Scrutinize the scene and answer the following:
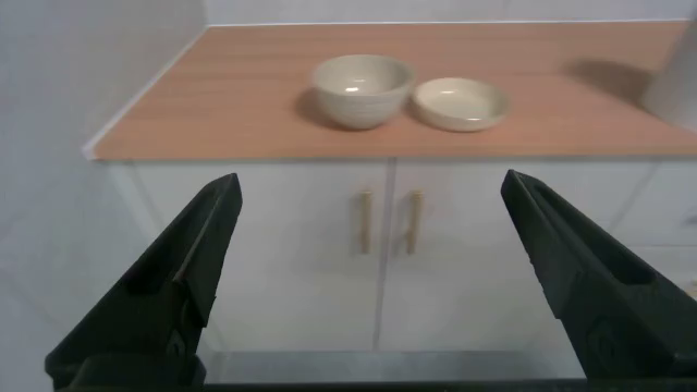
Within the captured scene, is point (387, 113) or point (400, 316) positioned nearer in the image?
point (387, 113)

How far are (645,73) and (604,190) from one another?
0.287m

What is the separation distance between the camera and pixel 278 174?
1.515ft

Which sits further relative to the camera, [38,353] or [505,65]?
[505,65]

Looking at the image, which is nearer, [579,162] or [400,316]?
[579,162]

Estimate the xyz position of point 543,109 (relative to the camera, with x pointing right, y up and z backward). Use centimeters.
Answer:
(27.3, 12.6, -49.2)

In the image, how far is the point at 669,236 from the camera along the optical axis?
533 mm

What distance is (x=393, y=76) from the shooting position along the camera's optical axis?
0.486 meters

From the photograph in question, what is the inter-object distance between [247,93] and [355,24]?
0.378 metres

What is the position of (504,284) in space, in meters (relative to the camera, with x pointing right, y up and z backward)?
(0.275, -0.148, -0.621)

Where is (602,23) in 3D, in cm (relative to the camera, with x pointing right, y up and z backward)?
(56.7, 39.2, -78.5)

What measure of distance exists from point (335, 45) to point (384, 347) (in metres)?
0.647

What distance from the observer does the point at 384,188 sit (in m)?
0.476

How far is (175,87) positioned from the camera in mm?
552

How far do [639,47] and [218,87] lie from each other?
2.595 ft

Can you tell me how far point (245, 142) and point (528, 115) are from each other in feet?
1.212

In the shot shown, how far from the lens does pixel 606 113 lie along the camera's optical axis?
48.3cm

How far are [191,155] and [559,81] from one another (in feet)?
1.846

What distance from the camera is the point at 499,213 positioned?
0.507 m

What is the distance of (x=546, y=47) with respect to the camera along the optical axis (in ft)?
2.227

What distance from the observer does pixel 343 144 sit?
0.425 m
